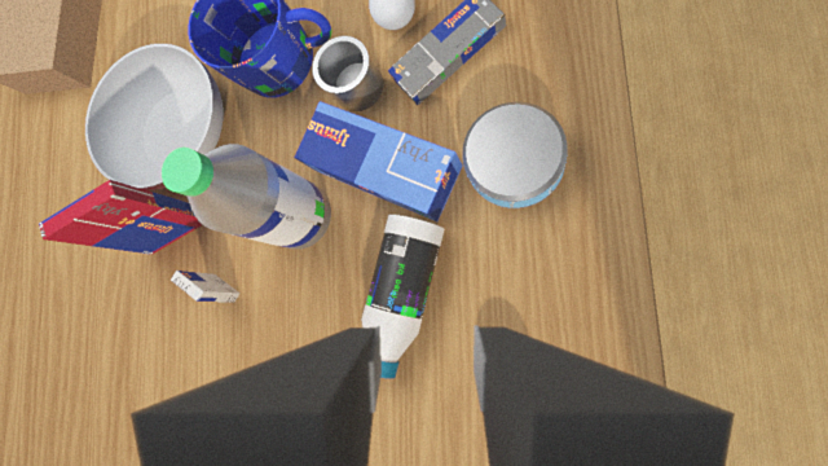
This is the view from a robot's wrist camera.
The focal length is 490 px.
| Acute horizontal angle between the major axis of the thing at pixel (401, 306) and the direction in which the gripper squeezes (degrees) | 75 |
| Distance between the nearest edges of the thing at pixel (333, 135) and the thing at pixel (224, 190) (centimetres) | 1.2 |
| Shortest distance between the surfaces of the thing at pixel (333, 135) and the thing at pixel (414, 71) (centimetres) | 3.8 |
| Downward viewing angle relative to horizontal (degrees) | 74 |
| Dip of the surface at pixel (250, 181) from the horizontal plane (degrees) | 58 |
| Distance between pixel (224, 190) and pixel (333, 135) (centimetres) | 12.6 |
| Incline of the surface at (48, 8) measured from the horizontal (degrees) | 0 |
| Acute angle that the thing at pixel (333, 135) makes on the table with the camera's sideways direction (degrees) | 25 |
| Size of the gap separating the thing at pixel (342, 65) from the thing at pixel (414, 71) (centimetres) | 1.0 |
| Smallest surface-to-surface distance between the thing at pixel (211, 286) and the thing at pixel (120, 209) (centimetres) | 5.3 |
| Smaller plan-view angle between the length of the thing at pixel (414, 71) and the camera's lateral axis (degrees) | 39 |
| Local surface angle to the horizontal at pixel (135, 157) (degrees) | 40 |
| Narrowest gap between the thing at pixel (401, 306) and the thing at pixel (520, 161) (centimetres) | 4.4 |
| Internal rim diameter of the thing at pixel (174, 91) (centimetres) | 14.2 |
